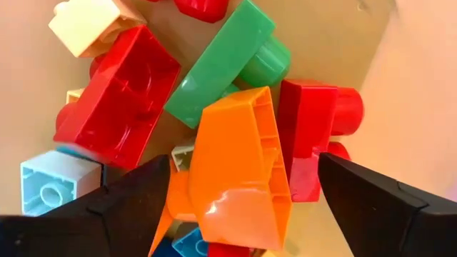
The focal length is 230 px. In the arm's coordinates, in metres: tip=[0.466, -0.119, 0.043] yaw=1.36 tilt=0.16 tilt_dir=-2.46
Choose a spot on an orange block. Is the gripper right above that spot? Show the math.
Orange block: pixel (239, 168)
Where the gripper would land: (249, 167)
Error right in the picture ~ -0.004 m
Error up in the picture ~ 0.007 m
Picture right, in the arm's axes = (cos(yaw), sin(yaw)) = (cos(1.36), sin(1.36)) = (0.209, 0.978)
Picture up, in the arm's axes = (-sin(yaw), cos(yaw)) = (-0.978, 0.209)
Move = error right * picture right + error up * picture up = -0.004 * (0.209, 0.978) + 0.007 * (-0.978, 0.209) = (-0.008, -0.002) m
Goal = tip + move = (0.466, -0.119) + (-0.008, -0.002) = (0.458, -0.121) m
Length of the move = sqrt((-0.008)**2 + (-0.002)**2) = 0.008 m
Lined up (within 0.02 m)? 0.008 < 0.02, so yes
